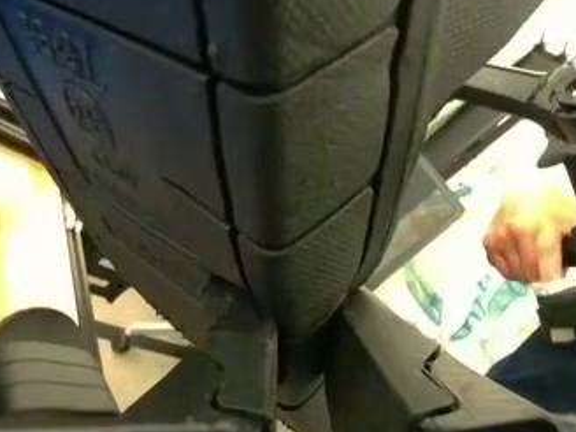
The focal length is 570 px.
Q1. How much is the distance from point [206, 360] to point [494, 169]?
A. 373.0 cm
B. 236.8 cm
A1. B. 236.8 cm

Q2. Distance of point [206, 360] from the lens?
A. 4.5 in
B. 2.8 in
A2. B. 2.8 in

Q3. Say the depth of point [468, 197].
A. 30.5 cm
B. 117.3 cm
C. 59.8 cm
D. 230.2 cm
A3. D. 230.2 cm

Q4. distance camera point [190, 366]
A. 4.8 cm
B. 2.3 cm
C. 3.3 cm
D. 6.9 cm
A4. D. 6.9 cm

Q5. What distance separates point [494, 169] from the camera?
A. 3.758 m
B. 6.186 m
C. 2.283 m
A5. C. 2.283 m

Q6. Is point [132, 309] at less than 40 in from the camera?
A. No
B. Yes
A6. A. No

